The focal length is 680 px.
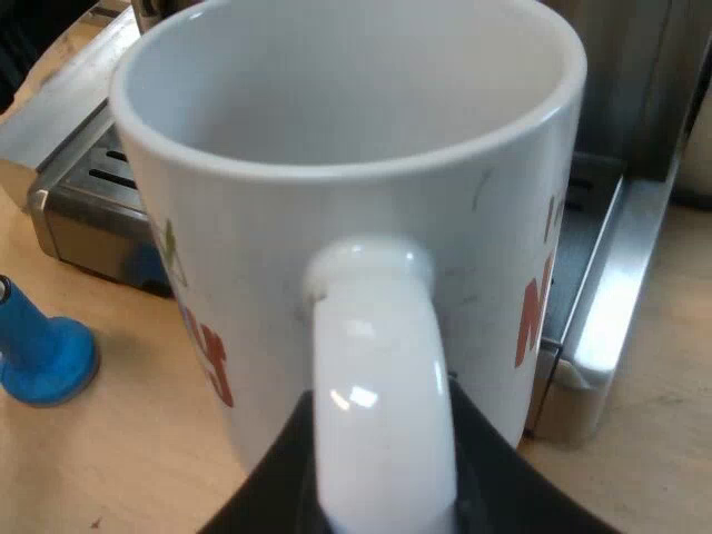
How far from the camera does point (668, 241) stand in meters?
0.380

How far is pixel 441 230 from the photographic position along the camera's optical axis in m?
0.102

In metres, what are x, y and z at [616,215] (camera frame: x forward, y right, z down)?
(0.324, 0.119, -0.030)

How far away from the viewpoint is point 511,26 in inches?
5.36

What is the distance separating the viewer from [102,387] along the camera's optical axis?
1.191 ft

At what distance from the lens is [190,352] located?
0.370 metres

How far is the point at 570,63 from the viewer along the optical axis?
0.119m

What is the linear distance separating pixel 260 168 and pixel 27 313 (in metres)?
0.282

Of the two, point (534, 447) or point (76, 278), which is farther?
point (76, 278)

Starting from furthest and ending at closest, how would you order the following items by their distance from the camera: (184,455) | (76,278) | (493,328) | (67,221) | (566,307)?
(76,278) > (67,221) > (184,455) > (566,307) > (493,328)

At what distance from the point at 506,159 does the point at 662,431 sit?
26.0 cm

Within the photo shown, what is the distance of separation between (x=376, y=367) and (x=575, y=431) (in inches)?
9.38

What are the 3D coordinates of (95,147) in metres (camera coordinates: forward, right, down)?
(0.392, -0.155, -0.075)

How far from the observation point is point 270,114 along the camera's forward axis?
0.160 metres

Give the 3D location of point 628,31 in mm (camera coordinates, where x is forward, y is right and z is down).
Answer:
(285, 109, -103)

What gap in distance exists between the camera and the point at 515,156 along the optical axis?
10.2 cm

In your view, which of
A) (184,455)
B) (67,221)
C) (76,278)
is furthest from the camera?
(76,278)

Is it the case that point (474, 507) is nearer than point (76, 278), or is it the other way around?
point (474, 507)

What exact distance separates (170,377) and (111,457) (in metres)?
0.048

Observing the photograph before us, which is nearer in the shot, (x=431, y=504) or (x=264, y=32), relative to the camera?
(x=431, y=504)

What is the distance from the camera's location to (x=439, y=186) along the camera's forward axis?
9.7 cm

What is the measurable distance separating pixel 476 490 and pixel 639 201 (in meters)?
0.285
